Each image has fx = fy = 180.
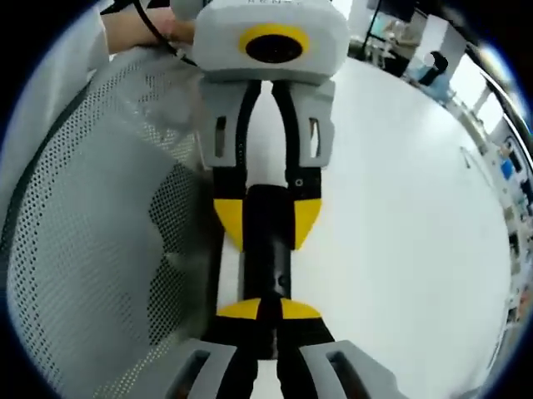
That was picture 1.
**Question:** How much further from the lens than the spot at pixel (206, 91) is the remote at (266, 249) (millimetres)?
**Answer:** 55 mm

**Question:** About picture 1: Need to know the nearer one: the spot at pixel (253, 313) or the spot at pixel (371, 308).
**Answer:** the spot at pixel (253, 313)

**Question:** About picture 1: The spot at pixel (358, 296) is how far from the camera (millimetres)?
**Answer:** 135 mm

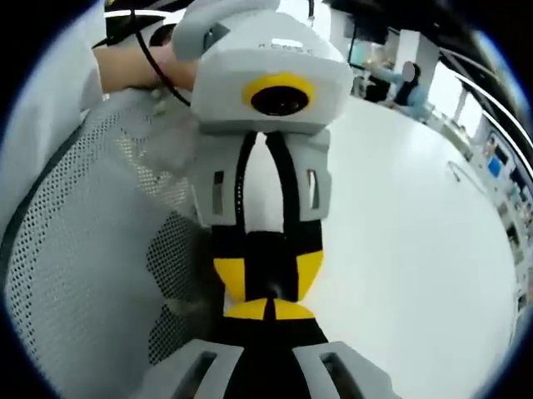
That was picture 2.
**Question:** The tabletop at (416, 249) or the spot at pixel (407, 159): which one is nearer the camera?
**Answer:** the tabletop at (416, 249)

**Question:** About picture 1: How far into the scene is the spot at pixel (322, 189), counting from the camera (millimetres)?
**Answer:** 176 mm

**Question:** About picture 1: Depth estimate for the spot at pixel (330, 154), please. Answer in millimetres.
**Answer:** 113 mm

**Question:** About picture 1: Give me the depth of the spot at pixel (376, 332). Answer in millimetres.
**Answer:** 120 mm

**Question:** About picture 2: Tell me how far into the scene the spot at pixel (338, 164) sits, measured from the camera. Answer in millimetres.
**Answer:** 250 mm

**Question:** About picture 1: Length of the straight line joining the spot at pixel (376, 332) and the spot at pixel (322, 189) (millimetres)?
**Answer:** 161 mm

